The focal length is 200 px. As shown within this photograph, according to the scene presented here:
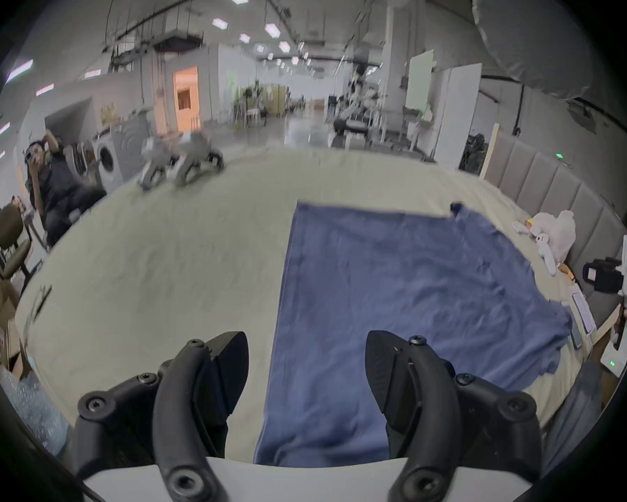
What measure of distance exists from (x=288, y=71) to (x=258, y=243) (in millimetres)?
7006

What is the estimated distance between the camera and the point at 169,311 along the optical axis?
0.760ft

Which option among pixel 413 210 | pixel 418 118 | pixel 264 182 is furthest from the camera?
pixel 418 118

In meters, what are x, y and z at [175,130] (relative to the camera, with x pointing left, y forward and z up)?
(4.646, 4.757, 4.040)

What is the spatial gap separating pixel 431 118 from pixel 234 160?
3663 millimetres

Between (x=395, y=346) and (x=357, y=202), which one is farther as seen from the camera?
(x=357, y=202)

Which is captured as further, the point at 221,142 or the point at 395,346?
the point at 221,142

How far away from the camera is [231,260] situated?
0.32 m

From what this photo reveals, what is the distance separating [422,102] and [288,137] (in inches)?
106.23

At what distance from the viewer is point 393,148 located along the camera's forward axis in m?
3.23

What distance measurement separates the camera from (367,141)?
3.25 meters

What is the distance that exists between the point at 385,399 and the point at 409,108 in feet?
13.50

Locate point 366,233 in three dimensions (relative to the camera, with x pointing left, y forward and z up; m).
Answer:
(-0.110, 0.396, 0.036)

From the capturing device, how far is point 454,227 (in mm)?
440

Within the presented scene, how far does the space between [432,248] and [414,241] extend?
42mm

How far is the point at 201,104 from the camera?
14.994 ft

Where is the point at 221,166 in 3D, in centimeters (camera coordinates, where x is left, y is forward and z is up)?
(34.8, 65.2, 31.9)

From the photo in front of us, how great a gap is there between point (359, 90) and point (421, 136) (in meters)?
1.54

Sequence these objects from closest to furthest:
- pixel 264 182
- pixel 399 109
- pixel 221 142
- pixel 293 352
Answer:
pixel 293 352 → pixel 264 182 → pixel 221 142 → pixel 399 109

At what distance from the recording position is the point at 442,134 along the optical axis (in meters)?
2.44

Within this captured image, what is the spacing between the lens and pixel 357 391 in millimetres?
185

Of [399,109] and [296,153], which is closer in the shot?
[296,153]

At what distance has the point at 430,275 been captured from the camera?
31.8 cm
